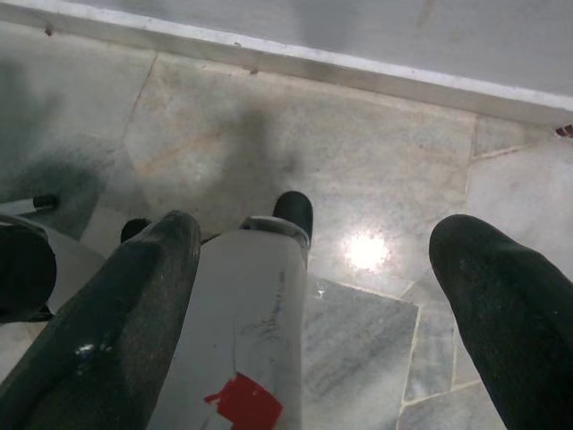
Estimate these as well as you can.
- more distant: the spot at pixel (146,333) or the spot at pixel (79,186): The spot at pixel (79,186).
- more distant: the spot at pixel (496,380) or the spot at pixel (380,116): The spot at pixel (380,116).
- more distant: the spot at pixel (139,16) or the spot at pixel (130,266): The spot at pixel (139,16).
